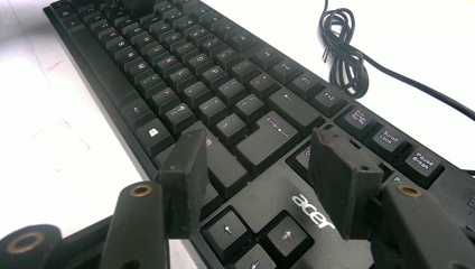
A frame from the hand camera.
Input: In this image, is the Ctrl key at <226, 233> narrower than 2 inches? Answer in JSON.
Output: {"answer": true}
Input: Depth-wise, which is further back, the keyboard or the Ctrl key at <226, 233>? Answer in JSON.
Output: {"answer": "keyboard"}
